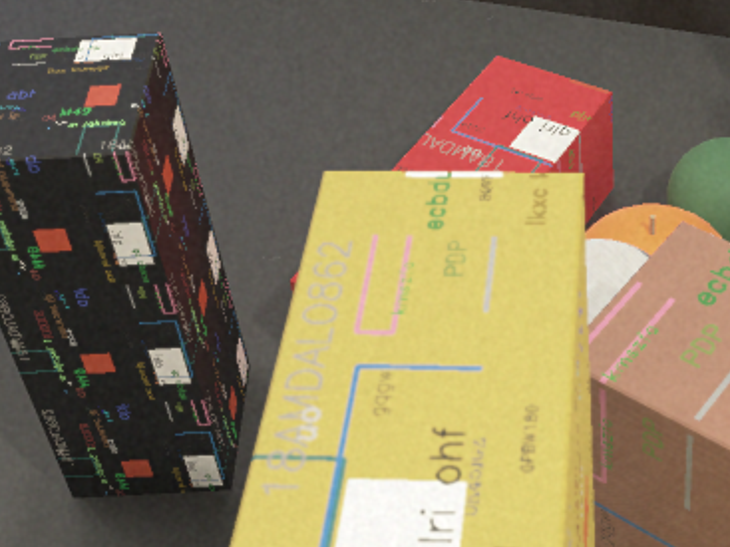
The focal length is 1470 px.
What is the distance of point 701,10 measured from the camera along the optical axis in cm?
102.2

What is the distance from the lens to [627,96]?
80.7 centimetres

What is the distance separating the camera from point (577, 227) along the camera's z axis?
0.30 m

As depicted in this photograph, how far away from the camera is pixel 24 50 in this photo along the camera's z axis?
565mm

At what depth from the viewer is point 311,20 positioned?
0.89 m

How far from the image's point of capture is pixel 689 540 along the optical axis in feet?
1.45

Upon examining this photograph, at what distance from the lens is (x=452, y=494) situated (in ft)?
0.84

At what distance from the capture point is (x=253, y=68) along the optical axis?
2.837ft
